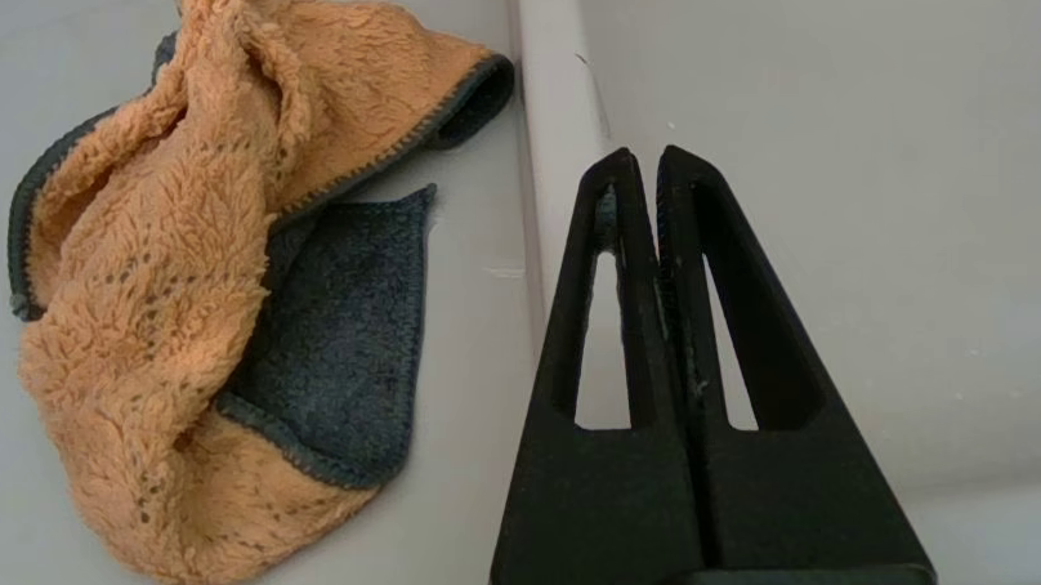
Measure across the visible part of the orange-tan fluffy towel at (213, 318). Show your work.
Real span ≈ 15.3 cm
Opposite edges: (95, 531), (390, 3)
Apparent span = √((390 - 95)² + (531 - 3)²) = 605 px
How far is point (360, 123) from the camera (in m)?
0.229
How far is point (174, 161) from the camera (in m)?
0.180
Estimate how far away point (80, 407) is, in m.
0.171
